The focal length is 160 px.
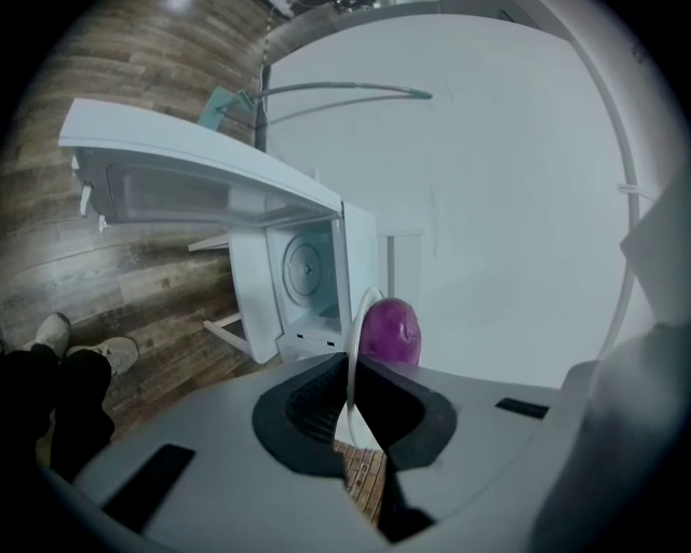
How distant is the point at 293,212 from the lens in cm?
27.4

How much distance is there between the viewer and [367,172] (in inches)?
23.00

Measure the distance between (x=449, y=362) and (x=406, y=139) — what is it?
972 millimetres

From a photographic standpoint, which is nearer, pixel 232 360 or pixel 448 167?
pixel 448 167

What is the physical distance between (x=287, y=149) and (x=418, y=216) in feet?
2.34

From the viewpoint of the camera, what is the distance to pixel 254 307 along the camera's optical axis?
399 millimetres

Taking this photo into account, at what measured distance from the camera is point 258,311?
412 millimetres

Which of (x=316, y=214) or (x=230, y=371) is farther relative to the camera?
(x=230, y=371)

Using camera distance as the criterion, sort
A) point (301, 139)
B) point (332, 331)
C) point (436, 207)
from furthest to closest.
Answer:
1. point (301, 139)
2. point (436, 207)
3. point (332, 331)

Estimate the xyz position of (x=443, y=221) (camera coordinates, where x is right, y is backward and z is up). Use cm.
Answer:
(35.3, -53.2, 19.6)

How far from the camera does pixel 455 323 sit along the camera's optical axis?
1.940 feet

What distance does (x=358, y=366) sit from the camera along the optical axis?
0.305 ft

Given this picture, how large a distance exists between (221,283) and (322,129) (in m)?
0.86

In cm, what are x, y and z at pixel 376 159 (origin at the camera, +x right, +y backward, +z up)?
(11.6, -56.0, 46.0)

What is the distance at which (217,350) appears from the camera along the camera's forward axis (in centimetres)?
62.1

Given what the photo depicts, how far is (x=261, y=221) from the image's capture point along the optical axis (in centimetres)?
34.1

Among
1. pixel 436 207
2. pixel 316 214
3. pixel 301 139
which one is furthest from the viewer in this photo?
pixel 301 139

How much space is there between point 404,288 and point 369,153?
0.56 meters

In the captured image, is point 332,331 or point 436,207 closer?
point 332,331

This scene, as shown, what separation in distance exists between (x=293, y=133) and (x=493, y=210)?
3.155ft

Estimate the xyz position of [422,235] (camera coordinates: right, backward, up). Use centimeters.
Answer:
(28.4, -56.9, 14.7)

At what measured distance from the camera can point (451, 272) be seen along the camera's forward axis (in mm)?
559

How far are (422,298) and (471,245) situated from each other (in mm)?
277
